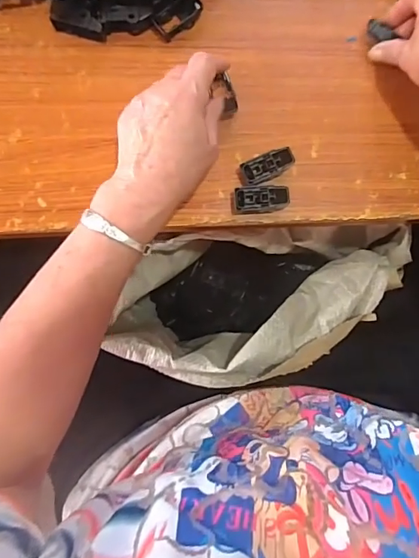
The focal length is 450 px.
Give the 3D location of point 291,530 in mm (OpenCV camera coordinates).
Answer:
(48, 135, 274)

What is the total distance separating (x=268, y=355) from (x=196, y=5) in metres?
0.363

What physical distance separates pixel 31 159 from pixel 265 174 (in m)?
0.215

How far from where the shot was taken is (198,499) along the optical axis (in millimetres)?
300

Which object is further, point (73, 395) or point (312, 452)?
point (73, 395)

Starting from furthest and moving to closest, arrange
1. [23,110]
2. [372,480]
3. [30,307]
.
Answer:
[23,110], [30,307], [372,480]

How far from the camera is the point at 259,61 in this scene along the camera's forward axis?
42.6 cm

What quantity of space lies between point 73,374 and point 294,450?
0.161 meters

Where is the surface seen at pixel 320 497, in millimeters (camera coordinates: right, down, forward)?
(66, 122, 282)

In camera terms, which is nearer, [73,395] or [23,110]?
[73,395]

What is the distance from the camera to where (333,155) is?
415 mm

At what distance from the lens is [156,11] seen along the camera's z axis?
405mm

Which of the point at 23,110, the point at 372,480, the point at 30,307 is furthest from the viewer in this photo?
the point at 23,110

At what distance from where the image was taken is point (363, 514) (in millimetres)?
279

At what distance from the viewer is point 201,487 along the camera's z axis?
1.014ft

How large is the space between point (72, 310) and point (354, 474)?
0.212 metres

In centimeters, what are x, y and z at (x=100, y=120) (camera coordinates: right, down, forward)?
(-10.2, -15.3, 42.3)

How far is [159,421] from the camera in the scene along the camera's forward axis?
0.511 metres

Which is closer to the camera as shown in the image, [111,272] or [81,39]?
[111,272]

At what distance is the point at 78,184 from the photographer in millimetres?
423

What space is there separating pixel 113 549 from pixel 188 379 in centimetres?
22.7

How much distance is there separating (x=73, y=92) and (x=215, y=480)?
0.346 metres

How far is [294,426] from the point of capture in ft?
1.237
